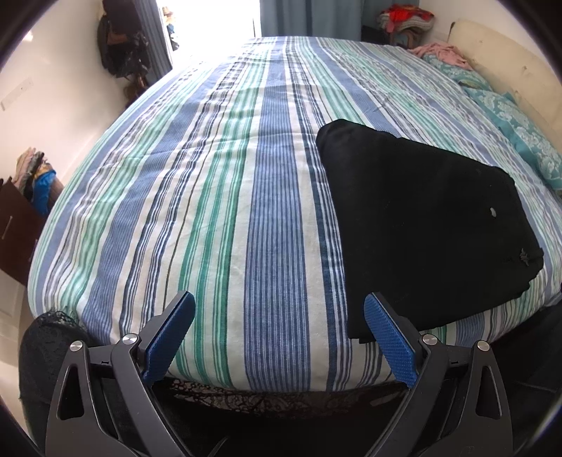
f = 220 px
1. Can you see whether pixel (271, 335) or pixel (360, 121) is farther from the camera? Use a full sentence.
Given pixel (271, 335) and pixel (360, 121), the farther one from the lens is pixel (360, 121).
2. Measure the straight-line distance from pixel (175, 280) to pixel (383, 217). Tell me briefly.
The Euclidean distance from pixel (175, 280) to pixel (383, 217) measures 20.2 cm.
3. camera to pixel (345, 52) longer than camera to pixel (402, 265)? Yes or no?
Yes
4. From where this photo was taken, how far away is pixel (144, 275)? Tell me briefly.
The camera's distance to pixel (144, 275) comes out to 18.9 cm.
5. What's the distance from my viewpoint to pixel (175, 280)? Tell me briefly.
Pixel (175, 280) has a depth from the camera of 18.2 cm.
